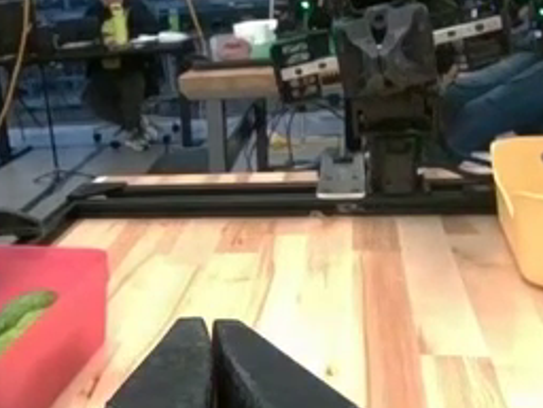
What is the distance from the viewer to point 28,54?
3.493 metres

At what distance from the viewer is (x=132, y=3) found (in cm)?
373.4

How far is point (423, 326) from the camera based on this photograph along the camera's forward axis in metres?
0.518

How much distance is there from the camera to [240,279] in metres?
0.611

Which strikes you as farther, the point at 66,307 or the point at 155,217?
the point at 155,217

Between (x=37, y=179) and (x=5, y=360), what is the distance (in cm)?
375.7

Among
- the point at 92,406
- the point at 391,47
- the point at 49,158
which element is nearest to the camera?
the point at 92,406

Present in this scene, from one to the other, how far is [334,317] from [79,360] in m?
0.194

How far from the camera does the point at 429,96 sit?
704mm

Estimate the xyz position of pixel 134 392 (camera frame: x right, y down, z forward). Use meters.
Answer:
(-0.016, 0.021, 0.076)

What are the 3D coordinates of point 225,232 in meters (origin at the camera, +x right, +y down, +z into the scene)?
(-0.050, 0.030, 0.722)

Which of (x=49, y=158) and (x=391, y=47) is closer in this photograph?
(x=391, y=47)

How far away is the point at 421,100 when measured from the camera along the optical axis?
0.709 m

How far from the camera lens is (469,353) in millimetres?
477

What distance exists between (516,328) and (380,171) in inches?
11.04

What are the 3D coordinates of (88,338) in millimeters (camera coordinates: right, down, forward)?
(-130, 95, 470)

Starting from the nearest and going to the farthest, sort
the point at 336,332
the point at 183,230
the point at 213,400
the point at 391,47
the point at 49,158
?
the point at 213,400 → the point at 336,332 → the point at 391,47 → the point at 183,230 → the point at 49,158

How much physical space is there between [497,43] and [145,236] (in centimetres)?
37.6

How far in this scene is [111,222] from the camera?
0.779 m

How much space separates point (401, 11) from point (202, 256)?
277mm

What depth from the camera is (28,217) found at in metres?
0.678

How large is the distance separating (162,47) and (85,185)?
2.720 metres

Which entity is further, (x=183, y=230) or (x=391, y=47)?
(x=183, y=230)
